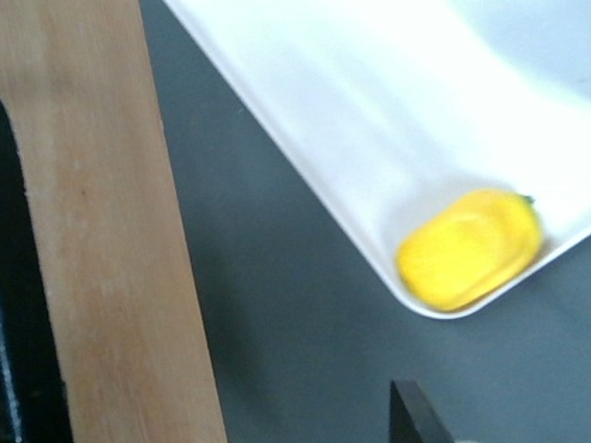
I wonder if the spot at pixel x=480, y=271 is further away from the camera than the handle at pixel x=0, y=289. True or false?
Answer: True.
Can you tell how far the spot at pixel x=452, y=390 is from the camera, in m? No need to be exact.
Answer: 0.35 metres.
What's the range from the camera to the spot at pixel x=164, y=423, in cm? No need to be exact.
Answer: 18 centimetres.
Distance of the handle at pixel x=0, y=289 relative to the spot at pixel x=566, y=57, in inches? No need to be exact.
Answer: 12 inches.
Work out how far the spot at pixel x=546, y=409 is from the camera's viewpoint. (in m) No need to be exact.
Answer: 0.33 metres.
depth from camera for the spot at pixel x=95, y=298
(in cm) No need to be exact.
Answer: 16 centimetres.
